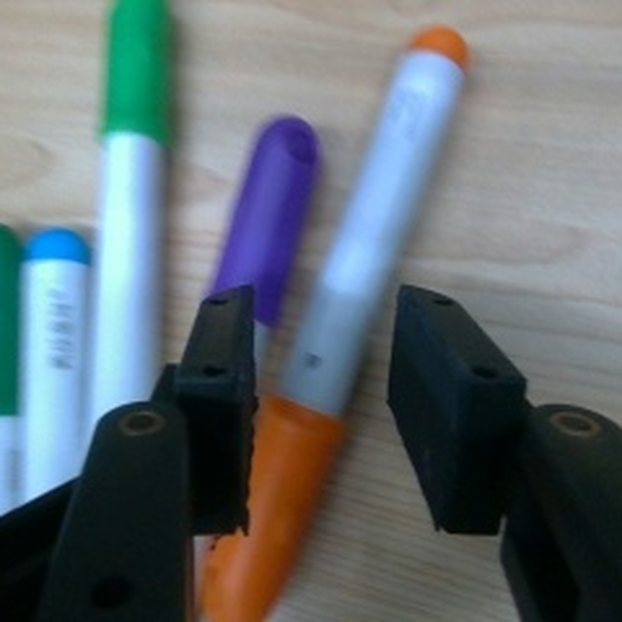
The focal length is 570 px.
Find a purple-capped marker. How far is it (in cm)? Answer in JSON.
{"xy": [283, 172], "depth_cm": 12.3}
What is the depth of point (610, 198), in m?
0.122
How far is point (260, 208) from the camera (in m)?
0.123
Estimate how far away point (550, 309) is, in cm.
12.0
